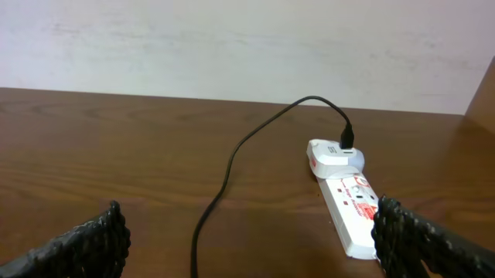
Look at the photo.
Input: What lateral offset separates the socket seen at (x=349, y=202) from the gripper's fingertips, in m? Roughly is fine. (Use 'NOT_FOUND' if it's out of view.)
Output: Right by 0.13 metres
